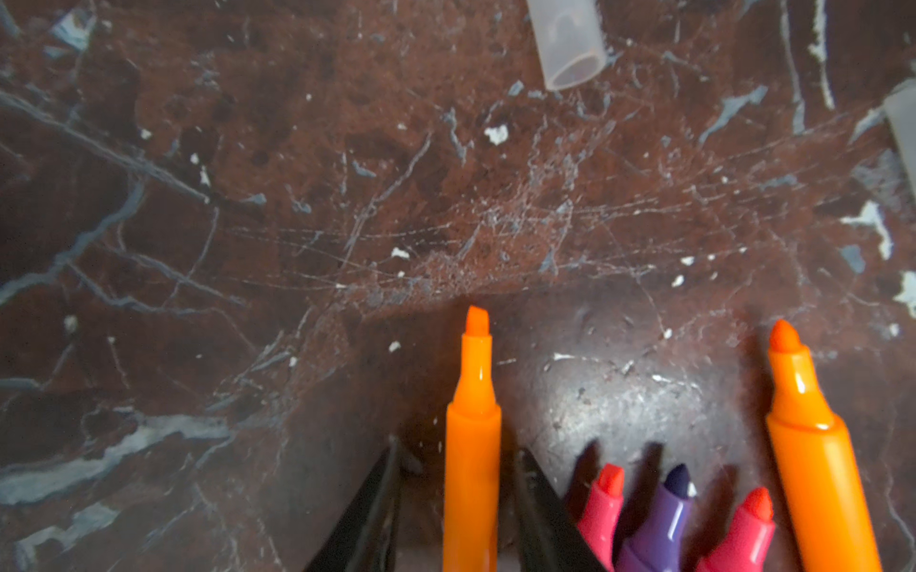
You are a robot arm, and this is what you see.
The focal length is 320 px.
the purple pen at (650,551) vert. offset from the gripper's centerline, wrist cam (cm; positive means up):
-1.4
the orange pen at (475,413) distance (gripper tips) (cm):
2.2
left or right from the jaws to the purple pen at (650,551):
right
